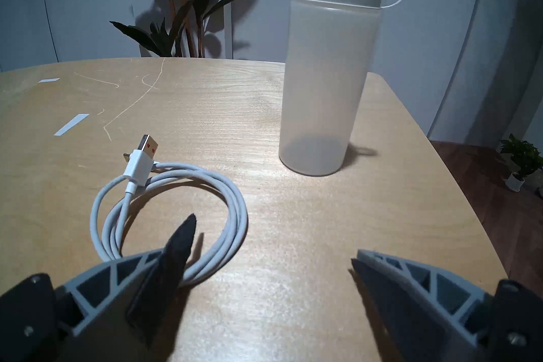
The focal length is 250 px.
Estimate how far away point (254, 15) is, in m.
1.35
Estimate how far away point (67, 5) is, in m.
1.24
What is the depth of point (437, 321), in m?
0.06
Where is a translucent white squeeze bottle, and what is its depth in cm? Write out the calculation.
Location: (328, 69)
Edge pixels: (287, 48), (373, 56)
Size in the image = √((373 − 287)² + (56 − 48)²) = 86 px
Real size ≈ 4.8 cm
Distance from the camera = focal length × real size ÷ size in the image = 250 × 4.8 ÷ 86 = 14.0 cm
